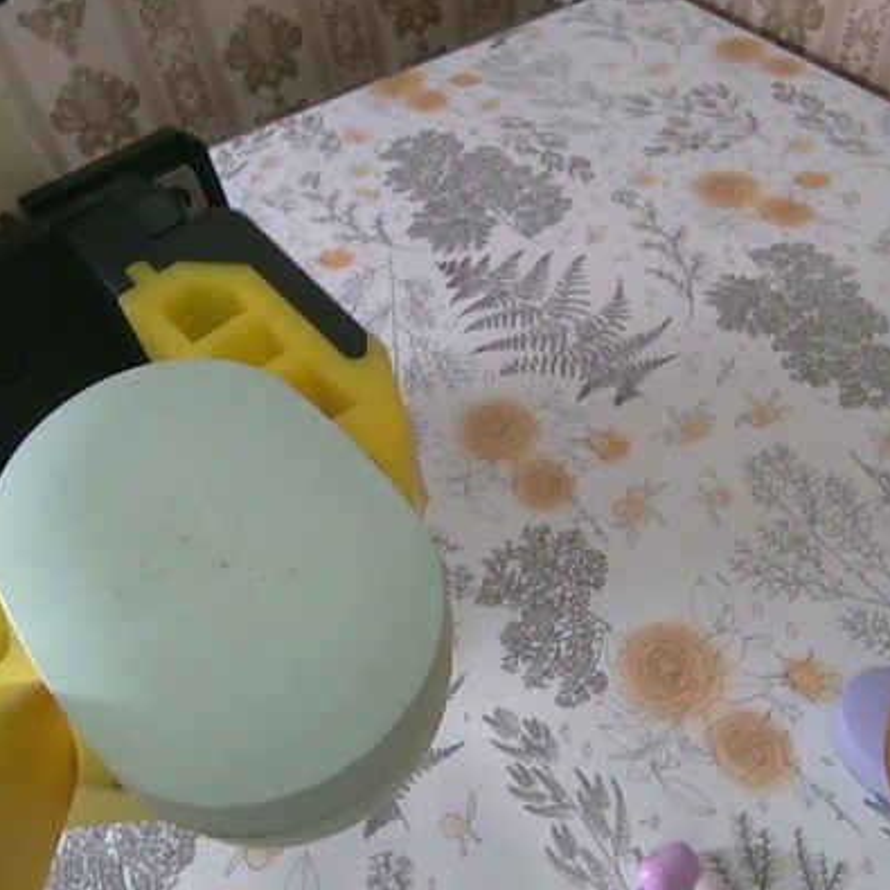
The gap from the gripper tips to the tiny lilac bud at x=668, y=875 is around 10 in.
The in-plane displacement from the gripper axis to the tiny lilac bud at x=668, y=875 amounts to 3 in right and 8 in down.
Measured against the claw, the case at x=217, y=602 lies left.
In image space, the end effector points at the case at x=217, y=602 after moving up.
